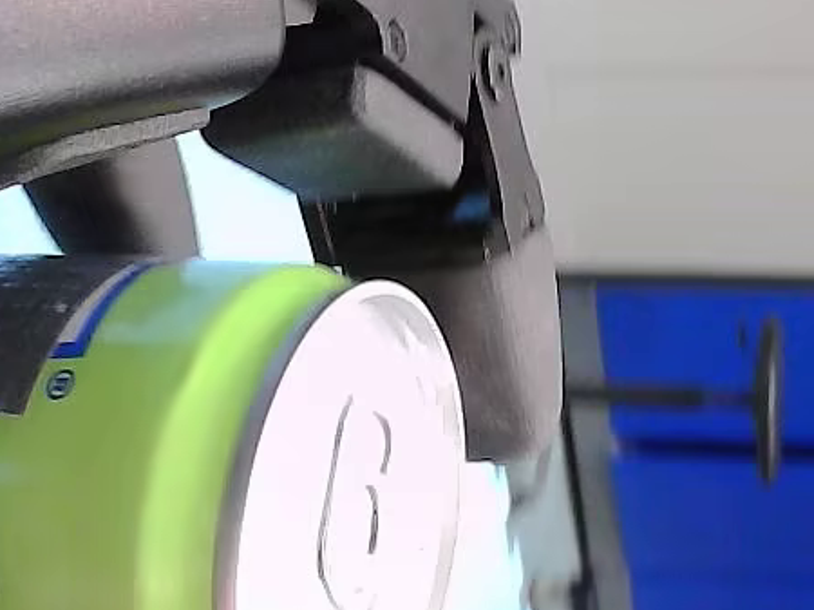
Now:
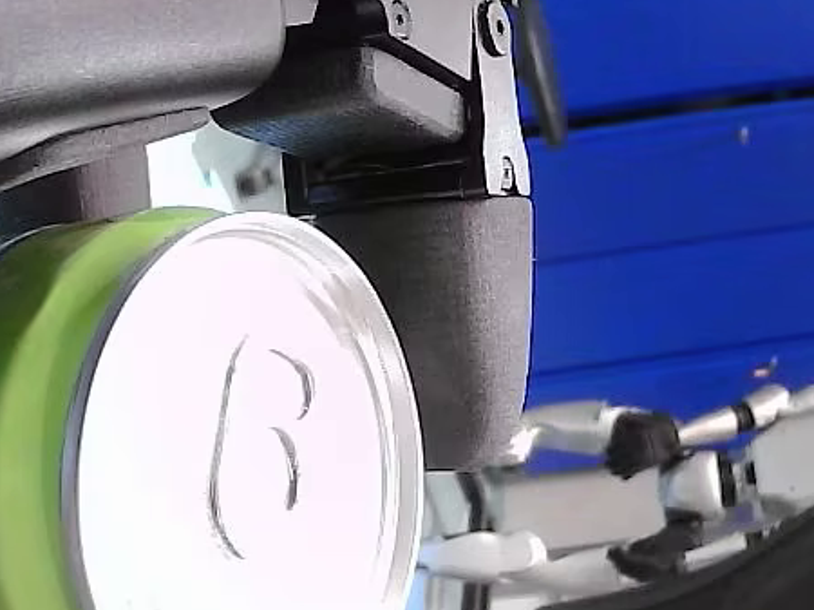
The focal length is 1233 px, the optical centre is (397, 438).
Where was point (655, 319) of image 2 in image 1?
out of view
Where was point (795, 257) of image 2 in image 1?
out of view
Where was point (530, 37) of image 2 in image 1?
[774, 364]
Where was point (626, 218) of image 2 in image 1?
[810, 548]
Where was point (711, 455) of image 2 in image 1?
out of view
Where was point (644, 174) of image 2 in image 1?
out of view
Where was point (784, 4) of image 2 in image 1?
out of view
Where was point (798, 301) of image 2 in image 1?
out of view
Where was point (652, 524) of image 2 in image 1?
out of view
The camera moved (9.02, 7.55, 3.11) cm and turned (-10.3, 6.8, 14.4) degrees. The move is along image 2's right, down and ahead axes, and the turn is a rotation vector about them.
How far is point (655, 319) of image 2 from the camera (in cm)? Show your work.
In image 1: out of view, so can't triangulate
Depth: about 334.1 cm
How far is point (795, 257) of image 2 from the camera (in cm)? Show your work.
In image 1: out of view, so can't triangulate
Depth: about 308.6 cm
